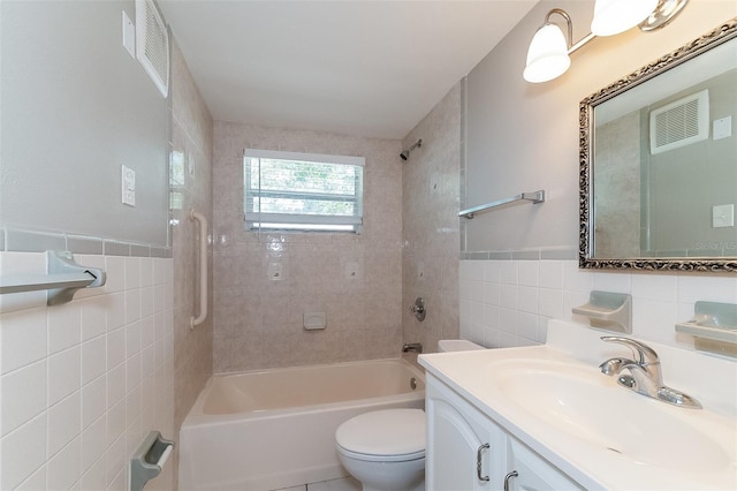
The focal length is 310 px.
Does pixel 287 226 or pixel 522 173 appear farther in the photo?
pixel 287 226

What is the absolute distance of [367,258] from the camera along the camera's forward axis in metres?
2.62

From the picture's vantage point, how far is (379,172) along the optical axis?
266 cm

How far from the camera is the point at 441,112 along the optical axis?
202cm

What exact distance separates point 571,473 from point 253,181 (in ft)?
7.86

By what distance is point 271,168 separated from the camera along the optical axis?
7.91 feet

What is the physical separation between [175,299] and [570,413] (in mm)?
1600

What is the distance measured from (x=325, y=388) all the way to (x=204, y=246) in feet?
4.85

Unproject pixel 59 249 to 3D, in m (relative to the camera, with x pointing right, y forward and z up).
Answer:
(-0.70, 0.70, -0.01)

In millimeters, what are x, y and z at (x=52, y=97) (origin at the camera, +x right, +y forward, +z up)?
(-703, 683, 329)

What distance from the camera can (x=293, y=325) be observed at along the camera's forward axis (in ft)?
8.04

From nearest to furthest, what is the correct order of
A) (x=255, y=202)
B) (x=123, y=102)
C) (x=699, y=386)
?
(x=699, y=386) → (x=123, y=102) → (x=255, y=202)

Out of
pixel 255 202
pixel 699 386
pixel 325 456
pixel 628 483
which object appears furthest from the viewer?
pixel 255 202

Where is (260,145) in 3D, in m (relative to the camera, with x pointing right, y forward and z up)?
(-0.84, 2.39, 0.78)

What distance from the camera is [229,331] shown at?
2.32 metres

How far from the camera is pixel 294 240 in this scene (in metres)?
2.47

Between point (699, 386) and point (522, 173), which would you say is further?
point (522, 173)

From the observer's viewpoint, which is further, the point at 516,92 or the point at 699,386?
the point at 516,92

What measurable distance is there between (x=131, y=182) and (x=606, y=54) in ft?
5.31

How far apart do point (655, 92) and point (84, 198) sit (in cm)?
156

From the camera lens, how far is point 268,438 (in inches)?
64.5

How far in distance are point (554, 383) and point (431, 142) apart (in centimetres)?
169

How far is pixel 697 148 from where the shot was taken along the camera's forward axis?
755 mm
